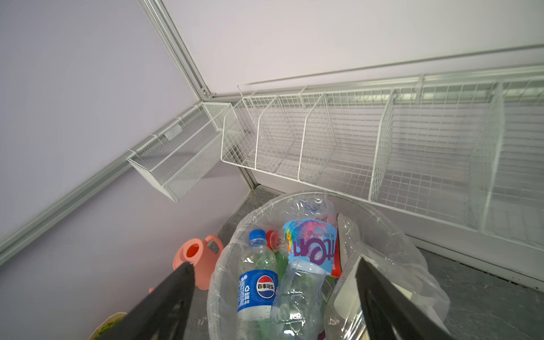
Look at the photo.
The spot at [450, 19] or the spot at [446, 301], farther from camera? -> The spot at [450, 19].
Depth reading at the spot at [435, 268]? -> 432 mm.
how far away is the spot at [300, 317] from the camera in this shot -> 233 mm.
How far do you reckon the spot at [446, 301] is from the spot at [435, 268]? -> 333 mm.
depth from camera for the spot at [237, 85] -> 503 mm.
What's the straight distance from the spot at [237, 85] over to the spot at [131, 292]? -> 623 mm.
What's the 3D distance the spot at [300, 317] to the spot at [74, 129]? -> 557 mm.
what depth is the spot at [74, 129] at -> 414 mm.
